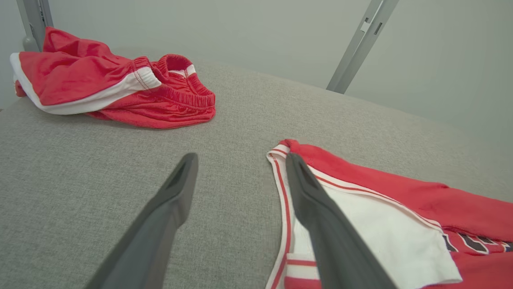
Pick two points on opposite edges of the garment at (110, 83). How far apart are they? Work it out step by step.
True span ≈ 26.1 cm
Edges: (10, 61), (214, 106)
Apparent span = √((214 − 10)² + (106 − 61)²) = 209 px
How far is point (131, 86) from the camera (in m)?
0.235
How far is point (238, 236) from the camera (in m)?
0.189
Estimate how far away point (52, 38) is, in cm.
27.8
